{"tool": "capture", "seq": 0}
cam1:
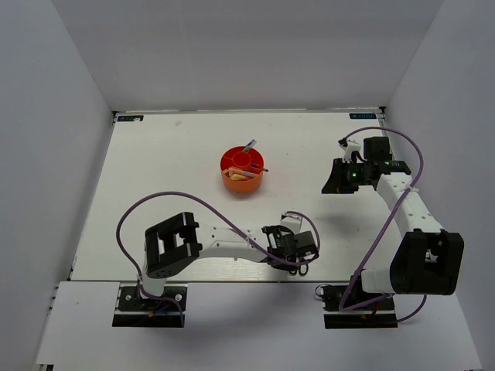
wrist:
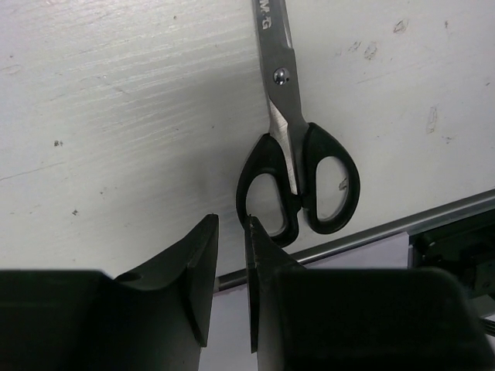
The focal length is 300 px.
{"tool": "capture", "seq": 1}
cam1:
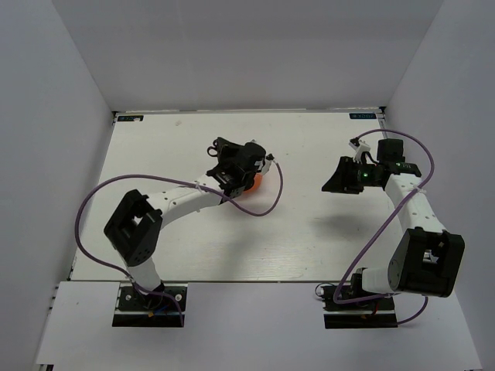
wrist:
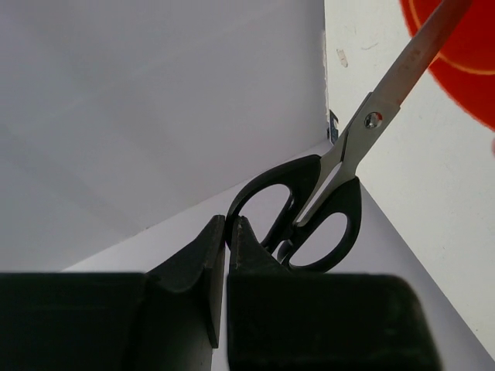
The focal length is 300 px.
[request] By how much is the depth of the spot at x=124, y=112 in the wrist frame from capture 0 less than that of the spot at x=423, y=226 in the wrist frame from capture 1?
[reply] 13.3 inches
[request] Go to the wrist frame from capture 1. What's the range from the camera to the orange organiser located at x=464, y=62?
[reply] roughly 4.6 inches
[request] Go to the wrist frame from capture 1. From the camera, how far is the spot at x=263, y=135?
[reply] roughly 26.0 inches
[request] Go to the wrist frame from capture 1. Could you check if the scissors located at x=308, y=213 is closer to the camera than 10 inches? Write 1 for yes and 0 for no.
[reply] 1
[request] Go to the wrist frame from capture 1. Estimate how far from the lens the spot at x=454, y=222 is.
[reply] roughly 15.0 inches
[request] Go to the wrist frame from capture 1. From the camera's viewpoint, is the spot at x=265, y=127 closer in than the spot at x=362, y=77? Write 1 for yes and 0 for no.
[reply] 0
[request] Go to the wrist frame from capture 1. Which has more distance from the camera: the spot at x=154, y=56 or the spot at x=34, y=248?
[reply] the spot at x=34, y=248
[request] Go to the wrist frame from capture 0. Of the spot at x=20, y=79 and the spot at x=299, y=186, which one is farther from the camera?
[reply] the spot at x=299, y=186
